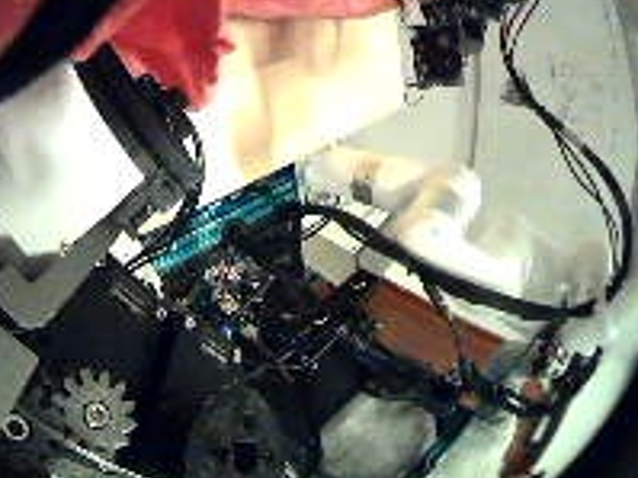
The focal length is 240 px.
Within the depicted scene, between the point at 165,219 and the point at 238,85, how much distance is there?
0.216 metres

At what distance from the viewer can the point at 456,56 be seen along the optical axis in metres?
0.216

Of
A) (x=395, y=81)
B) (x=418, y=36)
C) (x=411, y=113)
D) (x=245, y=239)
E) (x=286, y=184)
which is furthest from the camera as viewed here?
(x=411, y=113)

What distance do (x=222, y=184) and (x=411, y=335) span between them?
1455 millimetres

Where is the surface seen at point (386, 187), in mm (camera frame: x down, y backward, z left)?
(-78, -397, -111)

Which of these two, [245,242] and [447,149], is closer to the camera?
[245,242]

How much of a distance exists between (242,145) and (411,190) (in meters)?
0.268

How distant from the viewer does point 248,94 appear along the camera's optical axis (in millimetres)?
288

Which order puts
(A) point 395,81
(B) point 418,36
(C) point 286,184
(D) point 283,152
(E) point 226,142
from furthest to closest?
(A) point 395,81
(C) point 286,184
(D) point 283,152
(E) point 226,142
(B) point 418,36

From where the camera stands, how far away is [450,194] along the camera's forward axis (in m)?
0.328

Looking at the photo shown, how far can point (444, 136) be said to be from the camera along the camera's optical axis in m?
1.032

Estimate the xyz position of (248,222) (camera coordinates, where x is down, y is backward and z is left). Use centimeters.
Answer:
(-2.8, -46.2, 13.4)

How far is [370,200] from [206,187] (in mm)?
273

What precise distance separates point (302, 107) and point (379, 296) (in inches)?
57.40

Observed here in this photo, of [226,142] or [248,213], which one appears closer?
[226,142]

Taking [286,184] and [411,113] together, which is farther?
[411,113]

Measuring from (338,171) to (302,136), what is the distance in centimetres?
9.4

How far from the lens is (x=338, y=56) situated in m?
0.383

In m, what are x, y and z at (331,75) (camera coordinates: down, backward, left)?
(-0.296, -0.391, -0.040)

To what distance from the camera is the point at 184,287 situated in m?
0.428

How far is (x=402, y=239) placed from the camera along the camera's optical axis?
321 millimetres

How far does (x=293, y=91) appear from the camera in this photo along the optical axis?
1.127 ft

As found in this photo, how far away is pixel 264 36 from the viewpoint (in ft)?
0.854
